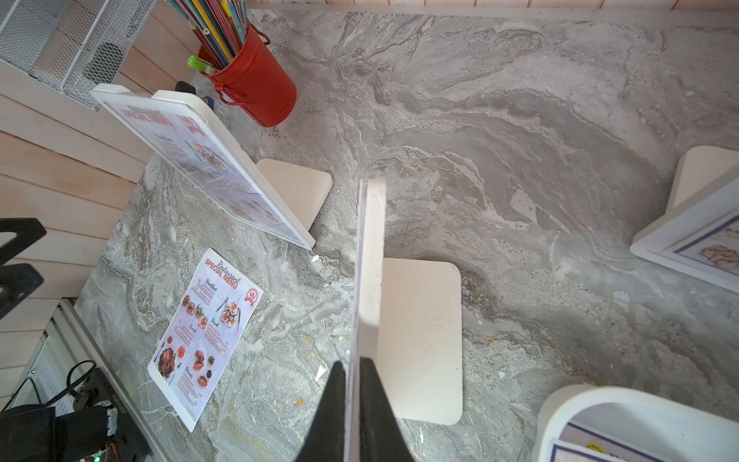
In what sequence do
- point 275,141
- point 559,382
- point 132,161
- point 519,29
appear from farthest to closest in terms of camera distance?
point 132,161 > point 275,141 > point 519,29 > point 559,382

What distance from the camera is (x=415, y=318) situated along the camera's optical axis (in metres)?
0.286

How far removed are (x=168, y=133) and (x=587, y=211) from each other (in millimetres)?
407

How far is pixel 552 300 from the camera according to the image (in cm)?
24.9

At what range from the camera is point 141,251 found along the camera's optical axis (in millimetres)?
509

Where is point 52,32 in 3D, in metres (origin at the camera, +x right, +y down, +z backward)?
(-0.461, -0.278, -0.392)

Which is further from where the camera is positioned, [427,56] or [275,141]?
[275,141]

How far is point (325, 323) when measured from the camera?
33.1 centimetres

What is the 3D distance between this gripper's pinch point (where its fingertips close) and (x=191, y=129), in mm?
210

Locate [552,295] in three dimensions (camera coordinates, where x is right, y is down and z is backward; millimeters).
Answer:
(192, 61, -250)

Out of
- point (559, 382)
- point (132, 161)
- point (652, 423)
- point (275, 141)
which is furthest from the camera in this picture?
point (132, 161)

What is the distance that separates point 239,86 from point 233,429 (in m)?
0.440

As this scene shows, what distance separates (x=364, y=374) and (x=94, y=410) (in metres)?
0.553

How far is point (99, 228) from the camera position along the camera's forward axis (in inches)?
22.80

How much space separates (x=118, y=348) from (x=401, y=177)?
1.887 feet

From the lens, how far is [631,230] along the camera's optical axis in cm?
23.9

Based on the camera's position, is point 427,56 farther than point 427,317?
Yes

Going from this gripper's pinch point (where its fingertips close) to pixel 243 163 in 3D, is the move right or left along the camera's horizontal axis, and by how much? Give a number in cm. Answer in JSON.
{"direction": "left", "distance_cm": 9.6}

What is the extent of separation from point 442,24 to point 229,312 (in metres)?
0.502

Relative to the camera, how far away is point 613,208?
248 mm

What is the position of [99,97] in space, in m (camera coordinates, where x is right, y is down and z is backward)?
(-0.244, -0.116, -0.246)

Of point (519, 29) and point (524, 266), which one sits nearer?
point (524, 266)

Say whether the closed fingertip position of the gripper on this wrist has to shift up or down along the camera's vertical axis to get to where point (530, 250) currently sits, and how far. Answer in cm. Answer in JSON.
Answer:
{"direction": "up", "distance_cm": 2.9}

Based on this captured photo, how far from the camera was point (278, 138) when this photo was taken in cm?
44.0

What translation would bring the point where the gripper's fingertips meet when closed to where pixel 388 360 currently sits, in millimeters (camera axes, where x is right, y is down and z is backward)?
(36, 86, -189)

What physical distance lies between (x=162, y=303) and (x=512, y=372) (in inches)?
20.91

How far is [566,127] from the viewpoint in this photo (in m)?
0.278
